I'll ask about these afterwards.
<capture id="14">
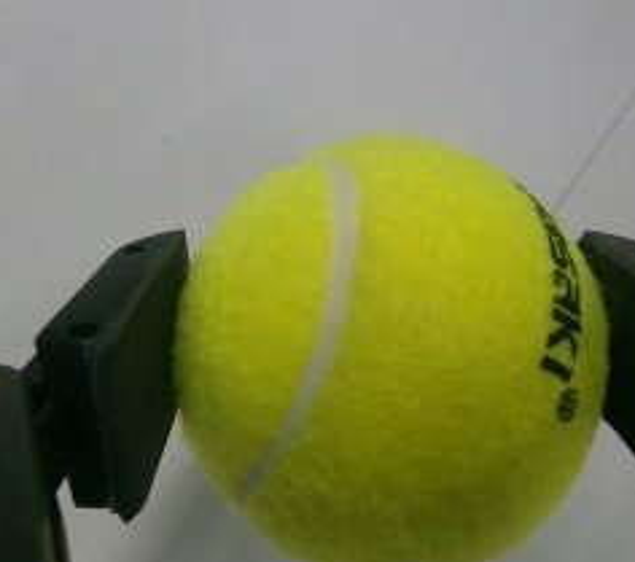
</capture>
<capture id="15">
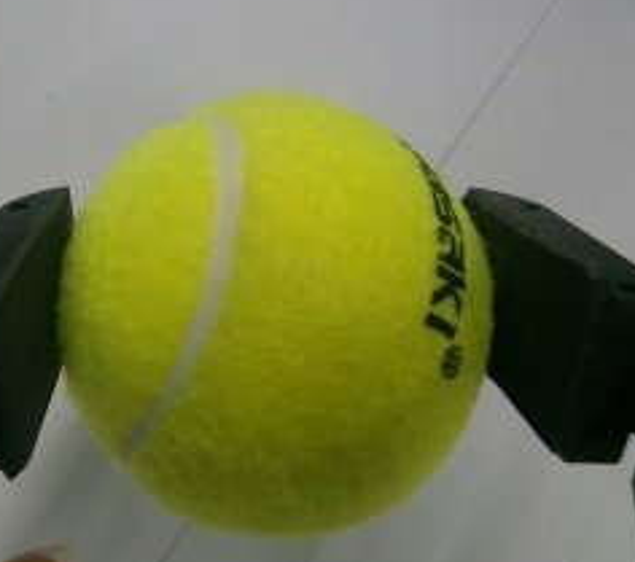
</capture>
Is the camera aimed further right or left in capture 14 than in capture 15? Left
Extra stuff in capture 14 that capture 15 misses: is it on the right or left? Left
